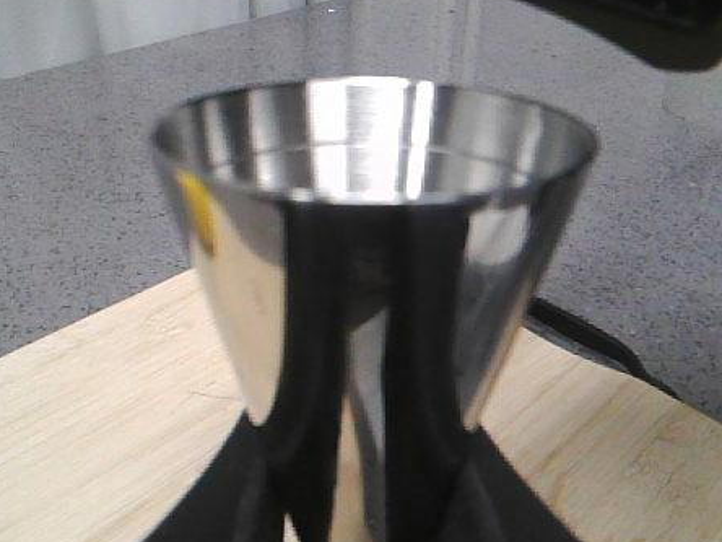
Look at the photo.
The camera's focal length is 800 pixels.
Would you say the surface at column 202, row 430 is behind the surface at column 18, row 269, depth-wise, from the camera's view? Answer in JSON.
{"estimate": false}
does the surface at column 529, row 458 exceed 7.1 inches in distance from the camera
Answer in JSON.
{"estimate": true}
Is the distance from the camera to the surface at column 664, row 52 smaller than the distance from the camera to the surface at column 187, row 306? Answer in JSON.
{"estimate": true}
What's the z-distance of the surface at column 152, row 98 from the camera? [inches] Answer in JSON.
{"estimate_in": 22.2}
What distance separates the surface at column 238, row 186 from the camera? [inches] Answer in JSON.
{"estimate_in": 2.6}
